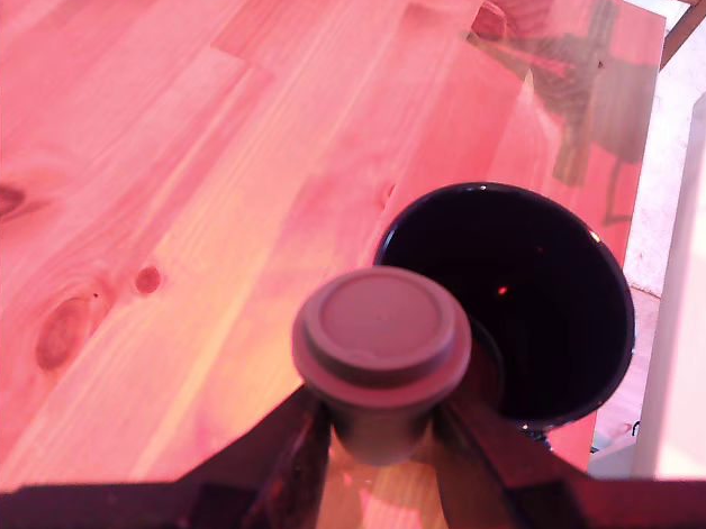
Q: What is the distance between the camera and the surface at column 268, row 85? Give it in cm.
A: 32.1 centimeters
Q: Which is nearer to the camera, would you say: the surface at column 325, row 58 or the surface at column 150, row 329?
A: the surface at column 150, row 329
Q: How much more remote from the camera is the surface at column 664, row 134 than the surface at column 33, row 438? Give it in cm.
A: 123.8 centimeters
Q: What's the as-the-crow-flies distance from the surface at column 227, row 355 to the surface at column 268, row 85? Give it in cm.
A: 17.5 centimeters
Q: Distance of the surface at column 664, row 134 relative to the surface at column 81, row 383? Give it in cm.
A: 163.6 centimeters
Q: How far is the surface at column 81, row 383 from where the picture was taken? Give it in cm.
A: 22.5 centimeters
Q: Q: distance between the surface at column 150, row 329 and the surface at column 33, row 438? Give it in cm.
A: 6.3 centimeters
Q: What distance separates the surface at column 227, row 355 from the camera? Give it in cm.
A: 23.9 centimeters
